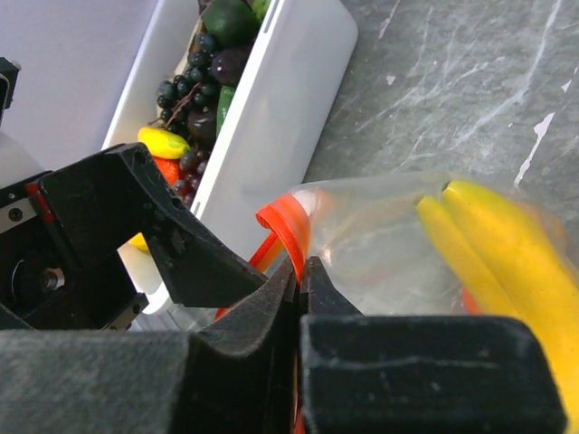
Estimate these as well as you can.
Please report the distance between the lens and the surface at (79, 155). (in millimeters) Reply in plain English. Estimated at 616 mm.
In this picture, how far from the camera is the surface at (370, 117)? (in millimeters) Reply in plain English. The depth is 446 mm.
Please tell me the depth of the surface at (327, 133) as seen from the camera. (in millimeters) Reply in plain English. Its depth is about 488 mm.
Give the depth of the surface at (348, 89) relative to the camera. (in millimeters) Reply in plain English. Looks like 481 mm.
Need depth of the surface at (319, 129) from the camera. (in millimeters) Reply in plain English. About 481 mm.
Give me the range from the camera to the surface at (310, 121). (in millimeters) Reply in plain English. The surface at (310, 121) sits about 460 mm away.
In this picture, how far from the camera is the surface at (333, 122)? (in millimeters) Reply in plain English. It's 486 mm away.
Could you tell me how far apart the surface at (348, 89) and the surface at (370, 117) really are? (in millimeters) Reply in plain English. Around 60 mm.
